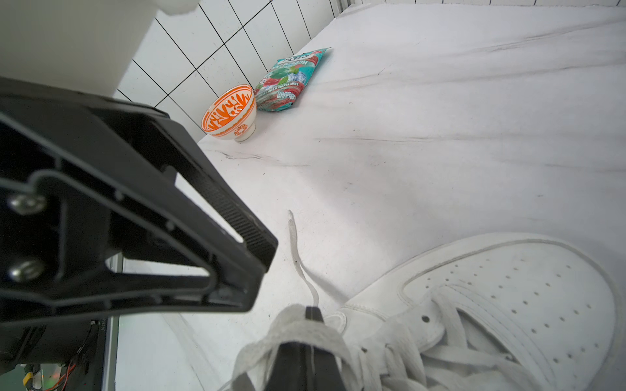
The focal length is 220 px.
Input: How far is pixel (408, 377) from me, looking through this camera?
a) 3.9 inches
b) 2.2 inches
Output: a)
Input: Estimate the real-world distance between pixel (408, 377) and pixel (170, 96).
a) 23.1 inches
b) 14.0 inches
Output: a)
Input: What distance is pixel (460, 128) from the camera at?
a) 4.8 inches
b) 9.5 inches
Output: b)
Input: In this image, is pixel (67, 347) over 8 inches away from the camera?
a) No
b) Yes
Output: b)
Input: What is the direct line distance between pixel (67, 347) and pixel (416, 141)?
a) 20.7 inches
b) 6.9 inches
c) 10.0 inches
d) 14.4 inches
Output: a)
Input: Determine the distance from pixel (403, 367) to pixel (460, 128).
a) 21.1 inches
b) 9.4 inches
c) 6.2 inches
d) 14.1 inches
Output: b)
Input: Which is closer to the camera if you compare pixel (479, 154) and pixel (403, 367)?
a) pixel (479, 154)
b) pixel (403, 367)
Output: b)
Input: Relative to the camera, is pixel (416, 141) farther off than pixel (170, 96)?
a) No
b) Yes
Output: a)
